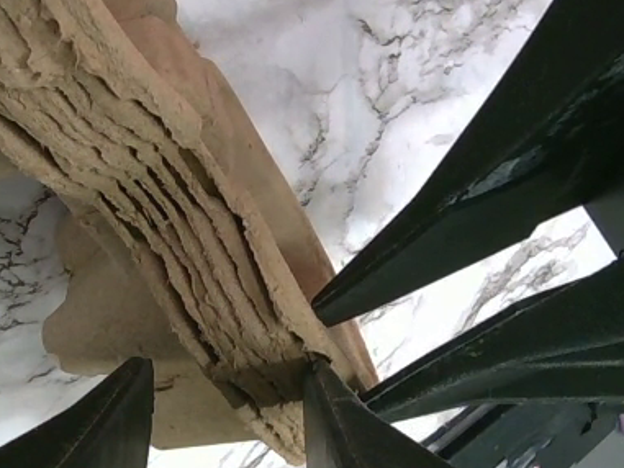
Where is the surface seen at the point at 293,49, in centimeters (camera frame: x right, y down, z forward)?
(-0.7, -6.8, 24.5)

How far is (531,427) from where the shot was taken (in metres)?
0.486

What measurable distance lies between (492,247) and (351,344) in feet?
0.139

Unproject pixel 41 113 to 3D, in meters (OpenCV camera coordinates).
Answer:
(-0.047, -0.021, 0.109)

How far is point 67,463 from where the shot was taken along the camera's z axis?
7.9 centimetres

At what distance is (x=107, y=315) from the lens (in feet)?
0.489

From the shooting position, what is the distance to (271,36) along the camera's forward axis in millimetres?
236

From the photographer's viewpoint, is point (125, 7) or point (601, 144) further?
point (125, 7)

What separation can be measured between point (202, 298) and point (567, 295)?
0.070 meters

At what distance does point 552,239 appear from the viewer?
1.380ft

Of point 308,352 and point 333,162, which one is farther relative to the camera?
point 333,162

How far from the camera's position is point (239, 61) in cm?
23.0

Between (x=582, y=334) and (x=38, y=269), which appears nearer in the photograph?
(x=582, y=334)

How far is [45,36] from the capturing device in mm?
101

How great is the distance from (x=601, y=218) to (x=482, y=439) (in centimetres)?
30.6

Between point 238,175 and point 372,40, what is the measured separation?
0.100m

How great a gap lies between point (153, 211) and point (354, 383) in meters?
0.065

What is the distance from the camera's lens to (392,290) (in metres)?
0.158

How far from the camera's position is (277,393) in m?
0.144

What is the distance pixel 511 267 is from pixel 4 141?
337 millimetres

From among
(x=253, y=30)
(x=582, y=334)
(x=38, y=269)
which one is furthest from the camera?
(x=253, y=30)

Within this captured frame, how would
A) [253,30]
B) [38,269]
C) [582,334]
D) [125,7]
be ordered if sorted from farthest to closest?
[253,30], [38,269], [125,7], [582,334]

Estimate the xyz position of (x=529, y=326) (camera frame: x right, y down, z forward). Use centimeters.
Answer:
(4.1, 1.8, 12.5)
